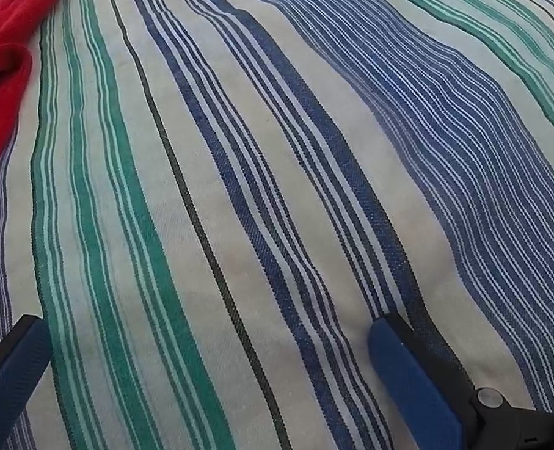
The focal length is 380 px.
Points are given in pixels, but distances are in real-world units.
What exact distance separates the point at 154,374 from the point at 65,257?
5.4 centimetres

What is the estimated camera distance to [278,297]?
10.5 cm

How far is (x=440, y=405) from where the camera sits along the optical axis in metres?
0.071

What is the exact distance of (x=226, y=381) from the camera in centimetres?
9.6

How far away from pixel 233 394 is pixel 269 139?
8.5cm

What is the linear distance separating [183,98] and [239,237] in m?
0.069

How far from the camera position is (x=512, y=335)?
0.090 meters

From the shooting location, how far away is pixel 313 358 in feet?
0.319

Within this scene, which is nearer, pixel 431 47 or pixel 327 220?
pixel 327 220

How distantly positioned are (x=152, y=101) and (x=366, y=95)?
0.289 feet

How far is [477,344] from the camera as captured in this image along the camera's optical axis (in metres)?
0.094

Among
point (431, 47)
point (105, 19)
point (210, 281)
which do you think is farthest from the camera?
point (105, 19)

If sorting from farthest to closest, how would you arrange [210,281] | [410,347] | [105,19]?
[105,19] → [210,281] → [410,347]

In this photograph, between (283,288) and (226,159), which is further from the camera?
(226,159)

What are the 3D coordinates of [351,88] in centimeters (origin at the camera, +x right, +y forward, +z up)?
(3.0, 13.9, 5.2)

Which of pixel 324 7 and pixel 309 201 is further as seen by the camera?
pixel 324 7

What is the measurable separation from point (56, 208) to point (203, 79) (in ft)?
0.268

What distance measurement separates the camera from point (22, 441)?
0.087 meters

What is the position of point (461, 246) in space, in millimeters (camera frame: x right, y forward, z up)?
(57, 106, -7)

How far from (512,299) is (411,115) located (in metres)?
0.073

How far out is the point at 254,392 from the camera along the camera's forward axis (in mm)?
94

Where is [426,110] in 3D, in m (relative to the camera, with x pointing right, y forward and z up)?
(0.057, 0.129, 0.041)

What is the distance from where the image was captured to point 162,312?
4.17 inches
